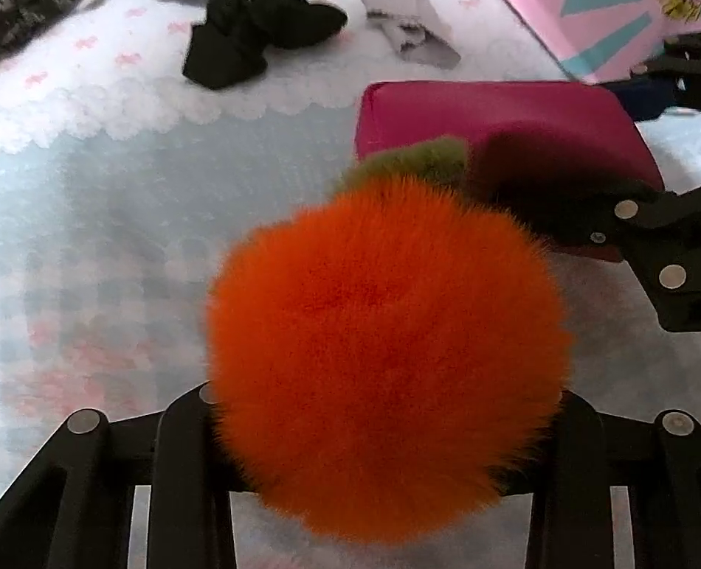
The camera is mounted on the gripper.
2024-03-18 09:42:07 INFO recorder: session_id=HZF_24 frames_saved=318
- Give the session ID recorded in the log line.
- HZF_24
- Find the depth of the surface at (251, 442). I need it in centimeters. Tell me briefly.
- 7.1 centimeters.
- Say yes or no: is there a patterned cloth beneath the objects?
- Yes
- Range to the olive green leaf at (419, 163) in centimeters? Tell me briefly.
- Around 10.0 centimeters.
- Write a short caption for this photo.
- Robot gripper holding a fluffy orange ball
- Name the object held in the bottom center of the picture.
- A fluffy orange pom-pom
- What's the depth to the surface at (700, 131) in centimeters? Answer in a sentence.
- The surface at (700, 131) sits about 21.3 centimeters away.
